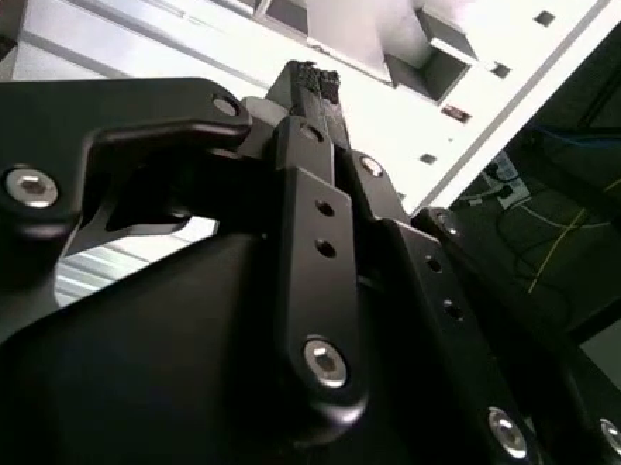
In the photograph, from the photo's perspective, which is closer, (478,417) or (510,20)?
(478,417)

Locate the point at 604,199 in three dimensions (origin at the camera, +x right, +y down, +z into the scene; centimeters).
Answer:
(75.0, -8.7, 149.2)

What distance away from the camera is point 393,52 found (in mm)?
357

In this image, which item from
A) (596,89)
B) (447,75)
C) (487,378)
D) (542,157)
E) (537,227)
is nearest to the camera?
(487,378)

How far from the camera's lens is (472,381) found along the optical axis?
8.5 cm

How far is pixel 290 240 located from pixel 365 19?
28.6 cm

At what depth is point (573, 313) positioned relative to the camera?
1.837 meters

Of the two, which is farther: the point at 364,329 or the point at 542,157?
the point at 542,157

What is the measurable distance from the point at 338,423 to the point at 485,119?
0.369 meters

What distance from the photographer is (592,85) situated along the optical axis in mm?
1282

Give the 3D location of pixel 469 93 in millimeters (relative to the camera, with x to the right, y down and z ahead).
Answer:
(107, -95, 386)

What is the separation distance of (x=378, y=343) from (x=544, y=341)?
38 millimetres

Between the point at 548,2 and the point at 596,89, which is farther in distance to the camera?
the point at 596,89

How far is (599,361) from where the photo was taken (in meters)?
1.846

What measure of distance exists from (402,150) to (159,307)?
360mm

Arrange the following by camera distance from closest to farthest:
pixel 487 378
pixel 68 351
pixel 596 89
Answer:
pixel 68 351
pixel 487 378
pixel 596 89

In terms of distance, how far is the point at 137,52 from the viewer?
0.352 meters

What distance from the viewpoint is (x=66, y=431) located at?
0.055 m

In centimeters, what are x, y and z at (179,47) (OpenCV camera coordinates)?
(-8.5, -12.0, 35.2)

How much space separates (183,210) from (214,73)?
273mm

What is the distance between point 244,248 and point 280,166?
0.024 meters

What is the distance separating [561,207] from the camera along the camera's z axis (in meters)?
1.531

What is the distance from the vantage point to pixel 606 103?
1.306m
